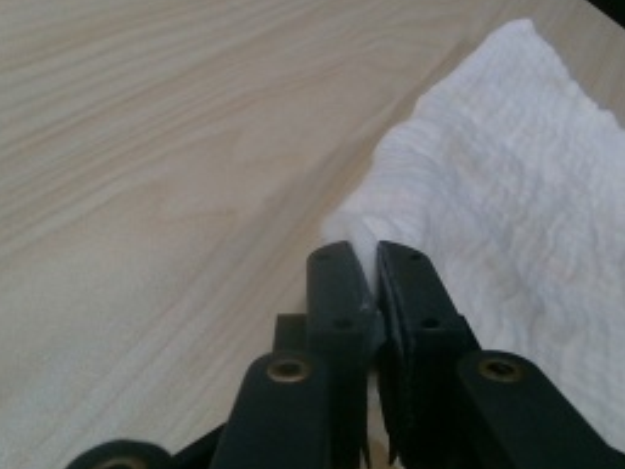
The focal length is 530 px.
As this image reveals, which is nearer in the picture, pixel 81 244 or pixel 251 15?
pixel 81 244

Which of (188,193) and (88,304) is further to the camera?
(188,193)

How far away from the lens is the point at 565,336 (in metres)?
0.182

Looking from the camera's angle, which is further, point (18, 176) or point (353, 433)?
point (18, 176)

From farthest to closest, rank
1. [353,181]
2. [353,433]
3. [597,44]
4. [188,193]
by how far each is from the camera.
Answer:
1. [597,44]
2. [353,181]
3. [188,193]
4. [353,433]

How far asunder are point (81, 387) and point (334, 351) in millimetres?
73

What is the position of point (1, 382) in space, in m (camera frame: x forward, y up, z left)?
(0.115, -0.033, 0.069)

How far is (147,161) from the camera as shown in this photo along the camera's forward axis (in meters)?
0.165

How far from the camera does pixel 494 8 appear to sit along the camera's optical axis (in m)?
0.359

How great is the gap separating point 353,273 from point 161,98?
0.118 metres

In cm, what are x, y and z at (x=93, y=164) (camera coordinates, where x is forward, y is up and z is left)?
(15.7, 2.1, 6.5)

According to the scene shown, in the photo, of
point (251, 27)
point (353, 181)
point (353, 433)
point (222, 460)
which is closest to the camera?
point (222, 460)

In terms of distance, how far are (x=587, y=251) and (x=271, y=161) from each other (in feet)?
0.436

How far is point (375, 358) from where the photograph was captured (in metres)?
0.089

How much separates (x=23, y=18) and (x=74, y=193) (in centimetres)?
7.6

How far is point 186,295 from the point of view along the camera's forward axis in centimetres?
14.4

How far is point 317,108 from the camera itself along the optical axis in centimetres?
21.5

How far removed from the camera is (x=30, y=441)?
111mm

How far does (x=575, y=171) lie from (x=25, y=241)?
0.743 feet

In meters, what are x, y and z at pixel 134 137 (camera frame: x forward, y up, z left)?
(0.169, 0.031, 0.057)

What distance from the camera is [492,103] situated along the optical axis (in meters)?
0.249

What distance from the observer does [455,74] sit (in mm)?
253

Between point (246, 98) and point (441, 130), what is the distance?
7.8cm
